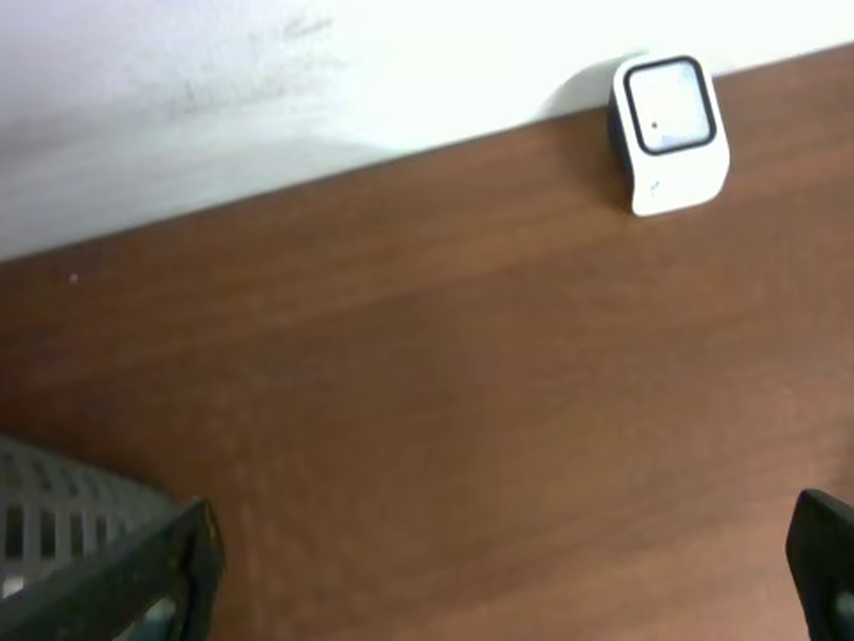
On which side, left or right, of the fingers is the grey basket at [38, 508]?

left

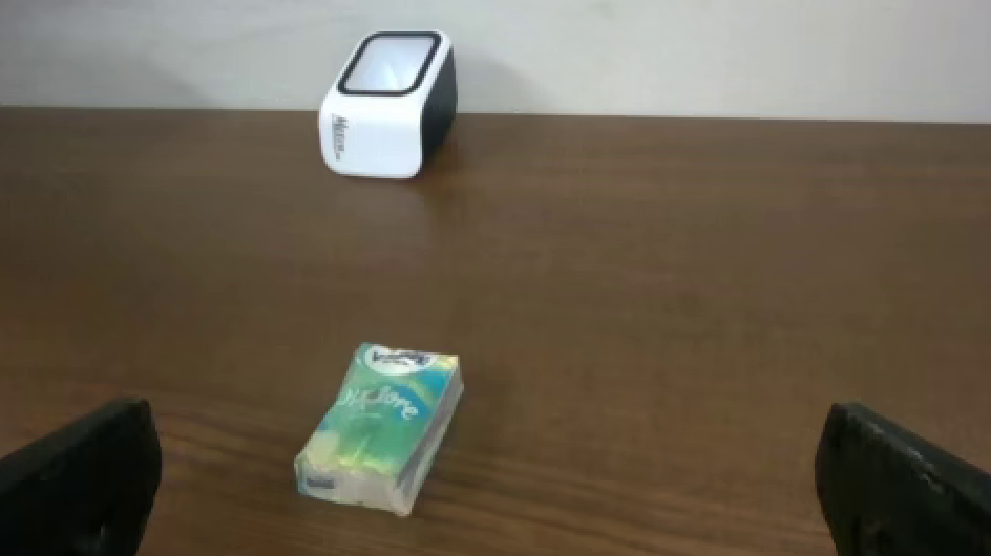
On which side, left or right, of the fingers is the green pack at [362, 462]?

left

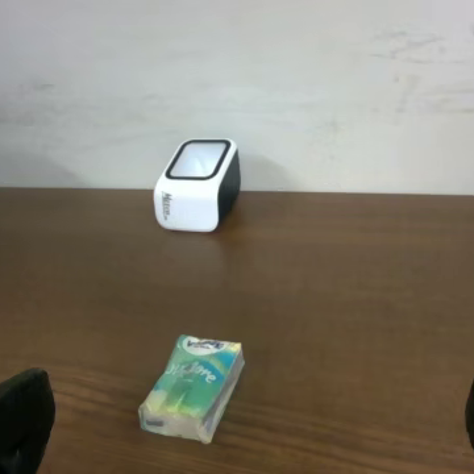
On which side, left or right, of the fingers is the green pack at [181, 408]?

left

